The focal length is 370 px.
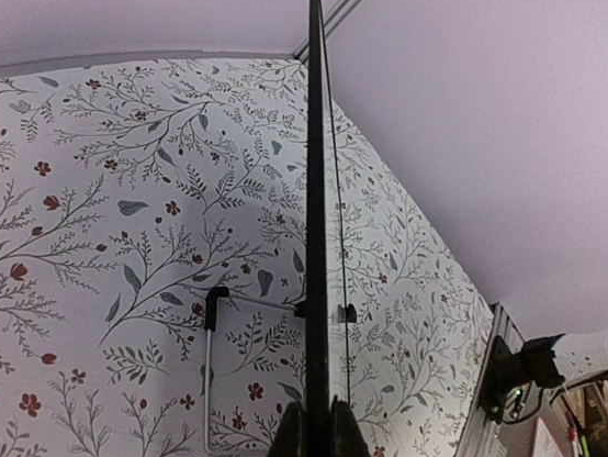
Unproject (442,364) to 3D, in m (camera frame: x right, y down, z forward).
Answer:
(0.209, 0.206, 0.516)

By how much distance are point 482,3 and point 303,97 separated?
0.401m

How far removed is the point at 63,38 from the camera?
1.175ft

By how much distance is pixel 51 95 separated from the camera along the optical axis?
0.335 meters

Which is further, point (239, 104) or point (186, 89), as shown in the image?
point (239, 104)

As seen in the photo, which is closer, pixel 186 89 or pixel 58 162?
pixel 58 162

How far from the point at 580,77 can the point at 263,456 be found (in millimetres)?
760

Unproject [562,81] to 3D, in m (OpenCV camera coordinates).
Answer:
(0.477, -0.272, 0.542)

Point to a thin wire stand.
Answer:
(207, 375)

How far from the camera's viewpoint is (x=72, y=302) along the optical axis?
261mm

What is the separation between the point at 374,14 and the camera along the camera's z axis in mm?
696

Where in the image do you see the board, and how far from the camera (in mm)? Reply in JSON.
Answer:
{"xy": [318, 188], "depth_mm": 120}

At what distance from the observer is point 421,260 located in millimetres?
633

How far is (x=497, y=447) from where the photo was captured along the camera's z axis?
0.489m

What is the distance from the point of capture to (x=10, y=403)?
7.46 inches

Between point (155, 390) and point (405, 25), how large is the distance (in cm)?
75.3

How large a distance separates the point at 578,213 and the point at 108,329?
783 mm

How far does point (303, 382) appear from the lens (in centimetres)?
35.8

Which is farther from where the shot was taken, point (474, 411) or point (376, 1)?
point (376, 1)
